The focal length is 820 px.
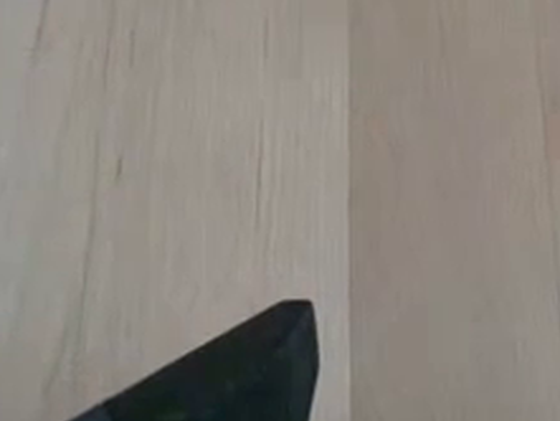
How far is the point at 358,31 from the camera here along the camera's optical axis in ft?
0.590

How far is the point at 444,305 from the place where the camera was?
0.163 m

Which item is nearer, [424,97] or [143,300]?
[143,300]

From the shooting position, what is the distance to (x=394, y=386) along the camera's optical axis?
0.512ft

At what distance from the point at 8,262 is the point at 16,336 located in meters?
0.012

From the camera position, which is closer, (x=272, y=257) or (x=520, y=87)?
(x=272, y=257)

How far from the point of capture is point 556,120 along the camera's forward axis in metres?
0.184

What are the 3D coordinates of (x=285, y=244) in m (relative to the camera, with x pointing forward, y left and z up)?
(0.161, -0.002, -0.006)

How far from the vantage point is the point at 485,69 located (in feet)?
0.604

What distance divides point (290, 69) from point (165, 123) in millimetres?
28

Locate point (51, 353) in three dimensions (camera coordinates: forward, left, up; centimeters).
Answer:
(14.7, 3.6, -2.4)

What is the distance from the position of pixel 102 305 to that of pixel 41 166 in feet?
0.089

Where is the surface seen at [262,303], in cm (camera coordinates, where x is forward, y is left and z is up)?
(15.6, 0.2, -1.7)

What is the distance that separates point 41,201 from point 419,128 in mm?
74

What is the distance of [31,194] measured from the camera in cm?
15.4

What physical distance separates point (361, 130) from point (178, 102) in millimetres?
36

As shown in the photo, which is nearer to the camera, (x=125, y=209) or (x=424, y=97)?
(x=125, y=209)

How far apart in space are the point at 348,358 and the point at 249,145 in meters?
0.045

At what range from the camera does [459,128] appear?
17.8 centimetres

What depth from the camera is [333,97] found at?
17.3 cm

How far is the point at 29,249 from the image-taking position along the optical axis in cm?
15.1
